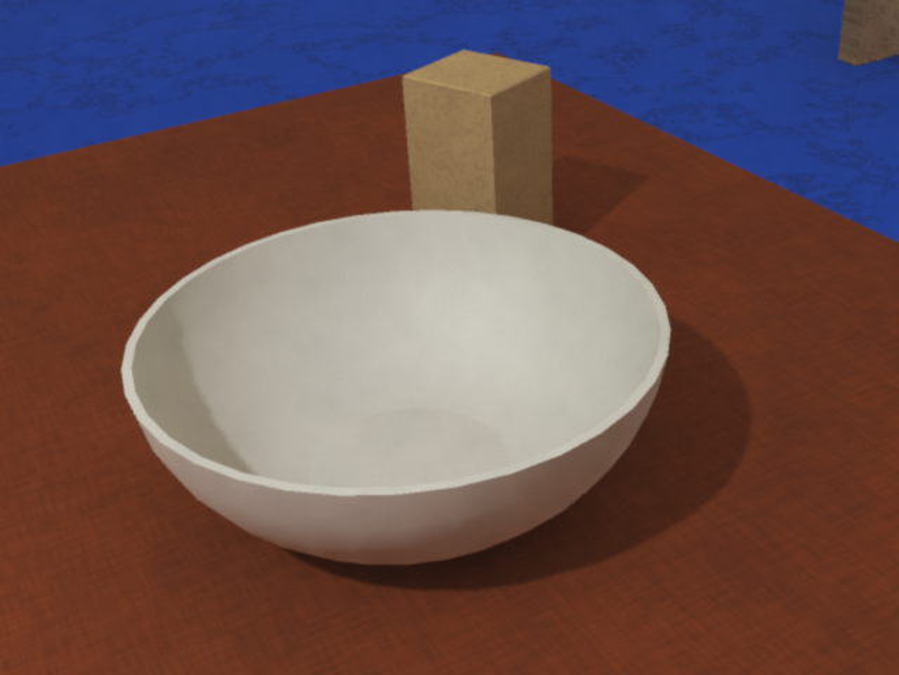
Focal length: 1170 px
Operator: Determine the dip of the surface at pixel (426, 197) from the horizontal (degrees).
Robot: approximately 90°
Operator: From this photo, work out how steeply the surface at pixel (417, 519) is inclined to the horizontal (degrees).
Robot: approximately 77°
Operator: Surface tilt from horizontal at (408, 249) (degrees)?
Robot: approximately 71°
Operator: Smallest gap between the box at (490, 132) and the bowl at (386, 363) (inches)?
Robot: approximately 1.6 inches
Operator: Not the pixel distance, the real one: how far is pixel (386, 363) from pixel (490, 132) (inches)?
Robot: approximately 4.0 inches
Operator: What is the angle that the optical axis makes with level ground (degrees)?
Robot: approximately 31°
